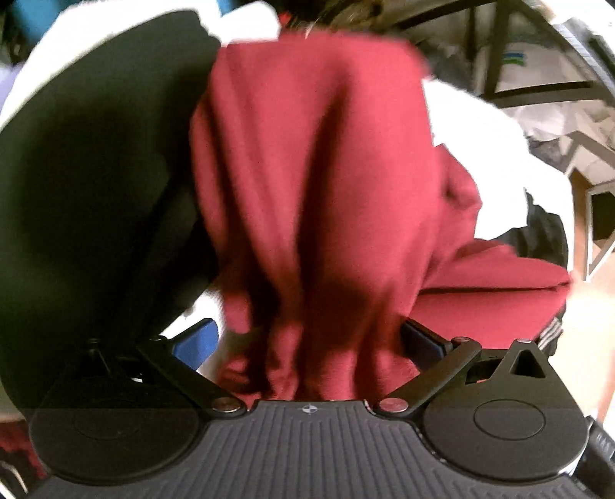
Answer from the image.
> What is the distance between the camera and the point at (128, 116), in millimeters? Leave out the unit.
130
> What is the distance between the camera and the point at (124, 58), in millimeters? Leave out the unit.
124
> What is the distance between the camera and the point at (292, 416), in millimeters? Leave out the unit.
57
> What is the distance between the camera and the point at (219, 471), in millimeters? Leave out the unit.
39
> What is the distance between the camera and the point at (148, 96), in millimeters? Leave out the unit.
134
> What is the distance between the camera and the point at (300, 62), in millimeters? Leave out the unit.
96
